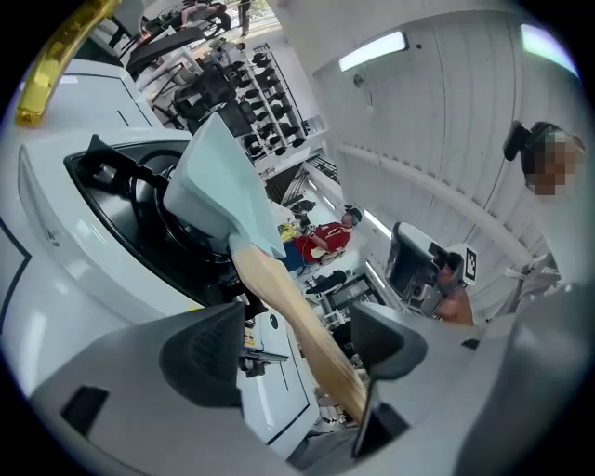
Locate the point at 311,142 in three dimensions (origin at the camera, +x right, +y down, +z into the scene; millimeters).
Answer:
(302, -2331, 3025)

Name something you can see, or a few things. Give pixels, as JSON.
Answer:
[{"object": "handle", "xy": [293, 320]}]

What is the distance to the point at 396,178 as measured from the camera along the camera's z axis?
7.229 feet

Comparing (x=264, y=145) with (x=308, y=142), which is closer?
(x=264, y=145)

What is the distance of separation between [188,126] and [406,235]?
6.473 feet

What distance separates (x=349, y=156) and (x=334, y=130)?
2.554 feet

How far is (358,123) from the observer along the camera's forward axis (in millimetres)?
2228

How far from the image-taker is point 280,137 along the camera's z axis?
2395 millimetres

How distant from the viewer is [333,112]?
104.99 inches

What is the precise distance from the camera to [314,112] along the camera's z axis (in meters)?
6.66

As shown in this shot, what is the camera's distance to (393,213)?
2.80 meters

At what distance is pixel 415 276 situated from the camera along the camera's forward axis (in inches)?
7.72

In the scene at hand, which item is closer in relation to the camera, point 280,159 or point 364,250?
point 280,159

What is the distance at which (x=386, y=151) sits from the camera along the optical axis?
2052 millimetres

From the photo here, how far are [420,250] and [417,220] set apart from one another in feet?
9.35

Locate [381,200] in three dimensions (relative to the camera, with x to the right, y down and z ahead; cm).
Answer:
(196.7, -91.1, 302.7)

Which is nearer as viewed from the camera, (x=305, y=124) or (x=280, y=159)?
(x=280, y=159)

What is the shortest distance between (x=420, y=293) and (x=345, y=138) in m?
3.92
